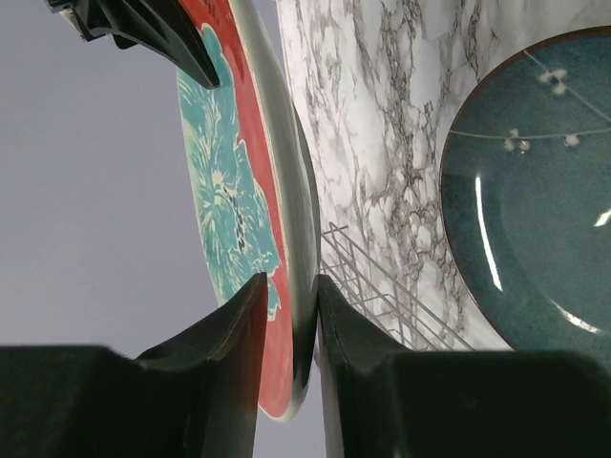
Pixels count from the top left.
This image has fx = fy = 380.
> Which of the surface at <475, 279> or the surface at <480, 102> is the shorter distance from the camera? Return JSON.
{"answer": "surface at <480, 102>"}
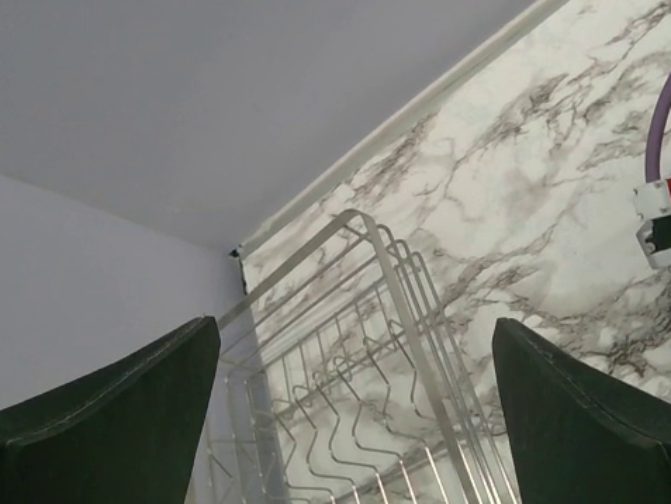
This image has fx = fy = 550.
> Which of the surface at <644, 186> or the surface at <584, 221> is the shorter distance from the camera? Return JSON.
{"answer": "surface at <644, 186>"}
